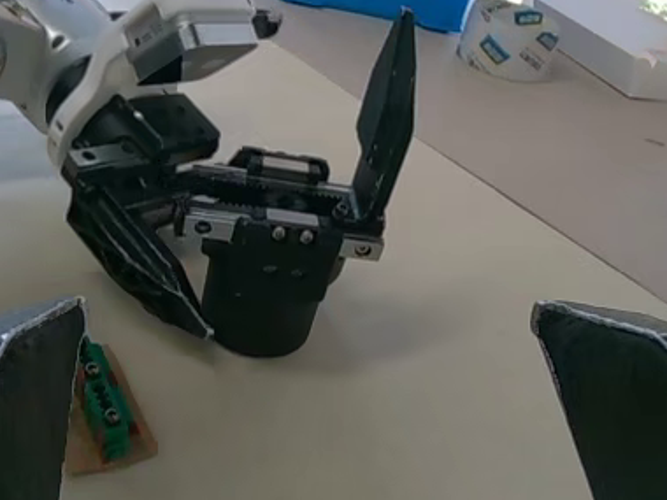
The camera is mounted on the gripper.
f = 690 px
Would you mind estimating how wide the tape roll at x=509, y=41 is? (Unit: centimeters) About 7.9 cm.
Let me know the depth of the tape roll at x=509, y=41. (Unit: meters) About 0.574 m.
